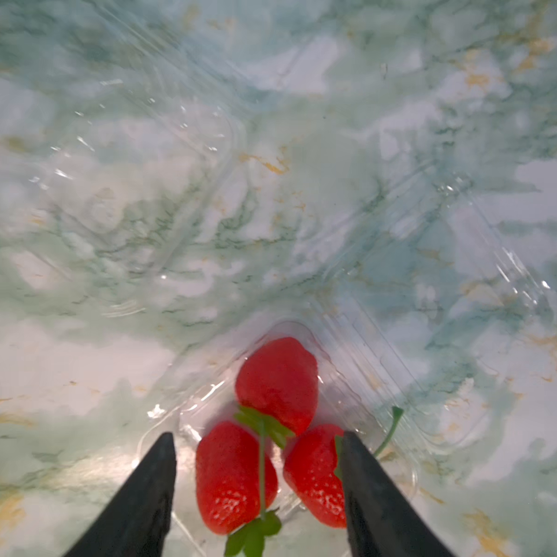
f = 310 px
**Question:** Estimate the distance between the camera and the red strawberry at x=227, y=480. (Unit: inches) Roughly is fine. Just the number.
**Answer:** 5

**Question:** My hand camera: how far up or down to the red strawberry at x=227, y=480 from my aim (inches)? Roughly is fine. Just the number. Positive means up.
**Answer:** -2

